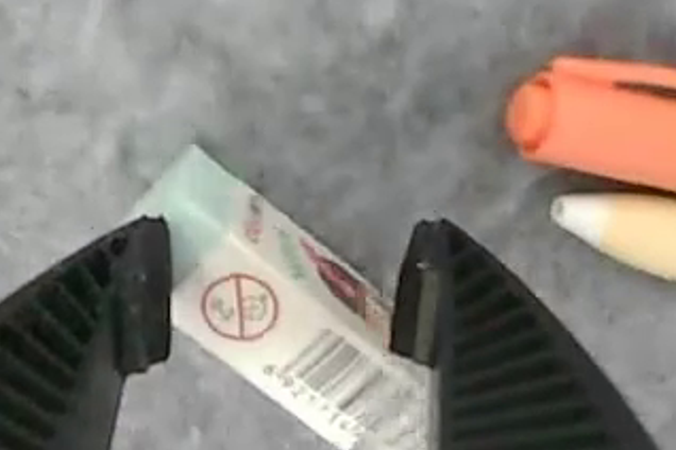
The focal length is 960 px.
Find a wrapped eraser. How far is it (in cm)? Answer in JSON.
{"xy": [294, 336], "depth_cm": 12.7}
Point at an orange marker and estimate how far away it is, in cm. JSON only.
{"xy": [666, 136], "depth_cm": 12.4}
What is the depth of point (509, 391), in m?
0.096
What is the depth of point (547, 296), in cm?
14.2
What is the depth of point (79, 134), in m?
0.130
